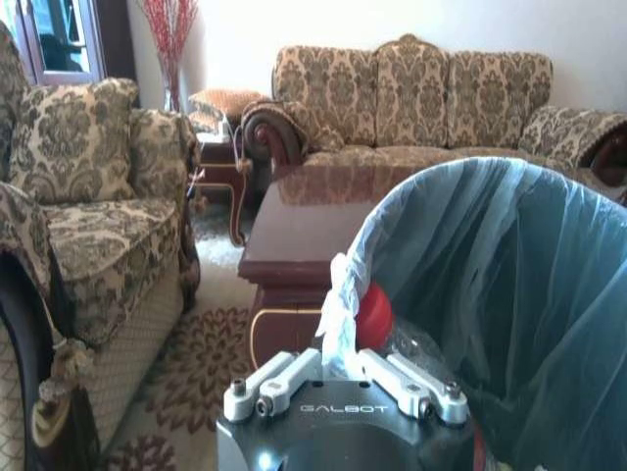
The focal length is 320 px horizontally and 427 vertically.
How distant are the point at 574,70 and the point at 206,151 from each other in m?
2.921

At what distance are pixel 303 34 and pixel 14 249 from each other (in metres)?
2.352

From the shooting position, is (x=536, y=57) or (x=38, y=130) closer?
(x=38, y=130)

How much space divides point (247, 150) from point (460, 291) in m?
1.707

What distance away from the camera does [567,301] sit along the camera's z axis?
0.850 feet

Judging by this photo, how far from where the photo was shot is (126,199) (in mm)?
1188

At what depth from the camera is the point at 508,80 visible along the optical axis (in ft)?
7.516

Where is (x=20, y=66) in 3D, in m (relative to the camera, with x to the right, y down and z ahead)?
(-1.187, -0.517, 1.259)

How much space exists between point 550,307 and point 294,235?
59.5 cm

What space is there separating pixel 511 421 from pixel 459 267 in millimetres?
114

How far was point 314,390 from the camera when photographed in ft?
0.600

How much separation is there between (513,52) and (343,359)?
10.044 feet

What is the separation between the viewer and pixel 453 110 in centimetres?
233.6

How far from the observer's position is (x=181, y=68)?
8.441ft

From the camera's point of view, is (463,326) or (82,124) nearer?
(463,326)

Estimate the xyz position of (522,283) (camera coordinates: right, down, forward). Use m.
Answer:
(0.180, 0.029, 0.278)

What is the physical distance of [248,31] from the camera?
250.8cm

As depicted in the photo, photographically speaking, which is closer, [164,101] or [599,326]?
[599,326]

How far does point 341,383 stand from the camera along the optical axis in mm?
186

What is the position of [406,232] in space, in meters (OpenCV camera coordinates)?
(0.076, -0.005, 0.276)

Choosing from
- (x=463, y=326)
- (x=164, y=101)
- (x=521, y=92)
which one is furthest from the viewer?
(x=164, y=101)

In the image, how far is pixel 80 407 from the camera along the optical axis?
2.526 feet

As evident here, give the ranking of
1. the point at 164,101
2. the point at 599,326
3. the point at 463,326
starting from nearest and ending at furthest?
1. the point at 599,326
2. the point at 463,326
3. the point at 164,101
